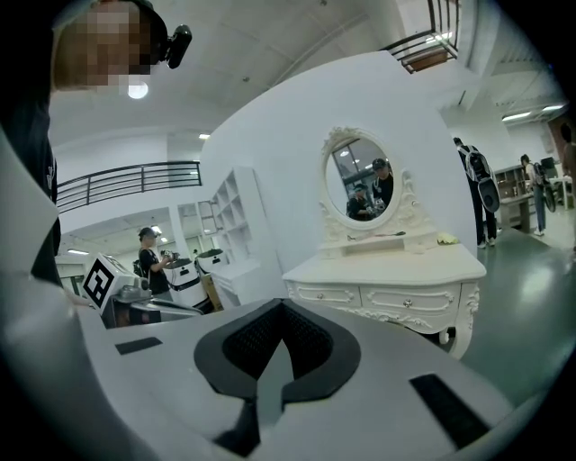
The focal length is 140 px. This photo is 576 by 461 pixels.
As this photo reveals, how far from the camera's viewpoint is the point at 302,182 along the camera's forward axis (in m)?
1.087

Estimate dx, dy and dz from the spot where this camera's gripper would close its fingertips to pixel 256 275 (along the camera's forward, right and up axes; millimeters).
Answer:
(1228, -300, -400)

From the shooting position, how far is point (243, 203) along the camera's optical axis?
138.3cm

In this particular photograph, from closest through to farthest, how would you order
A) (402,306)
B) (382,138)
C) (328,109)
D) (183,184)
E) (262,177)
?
(402,306), (382,138), (328,109), (262,177), (183,184)

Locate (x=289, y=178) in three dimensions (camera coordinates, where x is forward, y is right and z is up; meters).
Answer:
(1.177, 0.021, 0.478)

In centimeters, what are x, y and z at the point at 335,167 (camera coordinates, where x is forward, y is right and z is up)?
(87.9, 34.0, 45.1)

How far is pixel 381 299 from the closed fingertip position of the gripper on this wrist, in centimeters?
57.5

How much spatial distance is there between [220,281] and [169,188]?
297.5 cm

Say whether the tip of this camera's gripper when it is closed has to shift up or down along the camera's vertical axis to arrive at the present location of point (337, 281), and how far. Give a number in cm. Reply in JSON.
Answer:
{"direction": "down", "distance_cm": 17.6}

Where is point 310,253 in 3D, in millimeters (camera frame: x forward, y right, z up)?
(1180, 211, -193)

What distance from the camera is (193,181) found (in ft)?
10.716

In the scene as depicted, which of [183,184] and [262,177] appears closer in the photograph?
[262,177]

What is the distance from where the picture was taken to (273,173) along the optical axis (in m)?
1.311

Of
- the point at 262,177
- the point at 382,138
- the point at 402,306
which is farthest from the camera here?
the point at 262,177

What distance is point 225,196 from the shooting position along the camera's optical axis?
1.794m

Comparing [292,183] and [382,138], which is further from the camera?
[292,183]

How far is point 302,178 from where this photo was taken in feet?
3.541

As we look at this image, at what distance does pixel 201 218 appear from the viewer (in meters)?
1.922

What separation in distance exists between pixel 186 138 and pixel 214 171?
2.764m

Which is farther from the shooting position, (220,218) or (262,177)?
(220,218)

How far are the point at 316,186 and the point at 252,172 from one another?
886 mm

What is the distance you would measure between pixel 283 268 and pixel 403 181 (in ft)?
4.396

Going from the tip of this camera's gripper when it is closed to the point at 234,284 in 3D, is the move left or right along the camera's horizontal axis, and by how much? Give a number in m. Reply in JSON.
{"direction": "left", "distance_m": 0.483}

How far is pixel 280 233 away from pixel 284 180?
0.535 metres

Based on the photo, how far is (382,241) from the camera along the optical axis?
0.676 metres

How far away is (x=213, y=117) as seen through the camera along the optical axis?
3243 mm

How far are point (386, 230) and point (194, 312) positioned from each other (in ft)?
3.030
